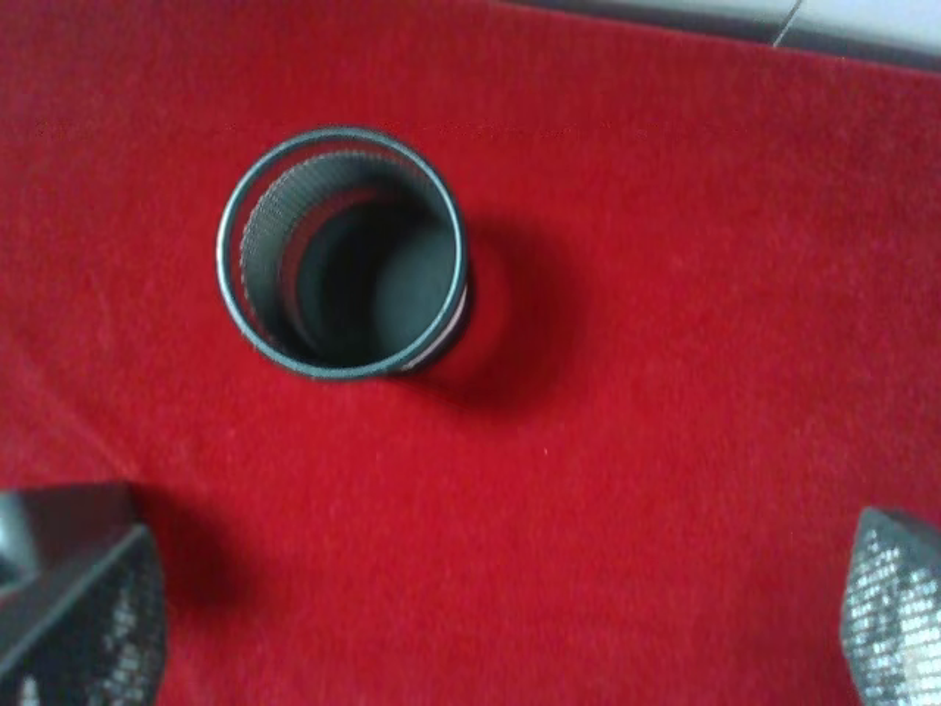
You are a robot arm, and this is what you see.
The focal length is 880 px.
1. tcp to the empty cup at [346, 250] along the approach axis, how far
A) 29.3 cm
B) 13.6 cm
A)
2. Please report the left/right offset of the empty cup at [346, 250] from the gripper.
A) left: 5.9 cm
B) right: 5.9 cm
A)
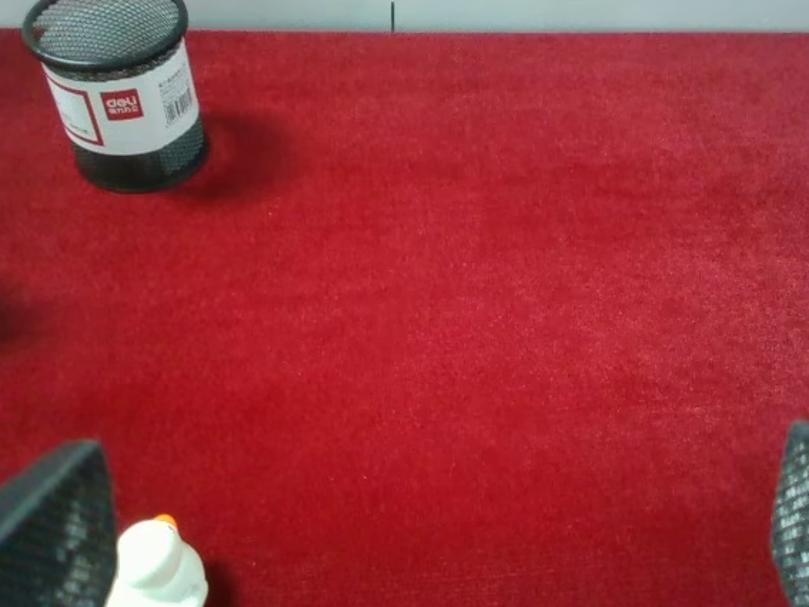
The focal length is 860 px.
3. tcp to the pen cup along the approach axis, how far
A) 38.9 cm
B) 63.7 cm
A)
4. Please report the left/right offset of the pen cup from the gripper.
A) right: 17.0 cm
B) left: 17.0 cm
B)
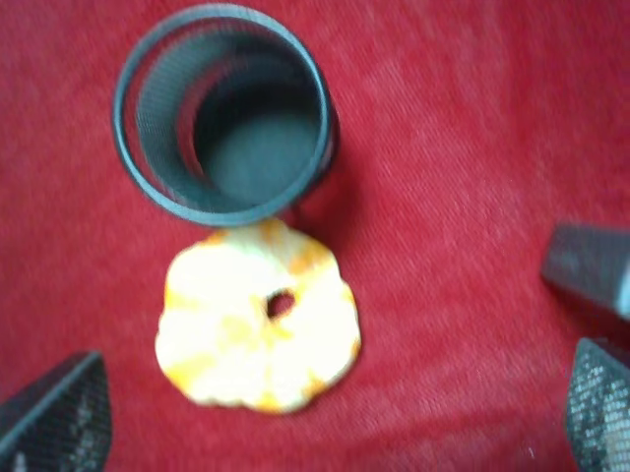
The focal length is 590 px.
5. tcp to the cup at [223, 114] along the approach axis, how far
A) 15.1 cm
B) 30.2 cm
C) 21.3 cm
C)
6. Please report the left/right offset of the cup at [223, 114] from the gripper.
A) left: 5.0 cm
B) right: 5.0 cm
A)
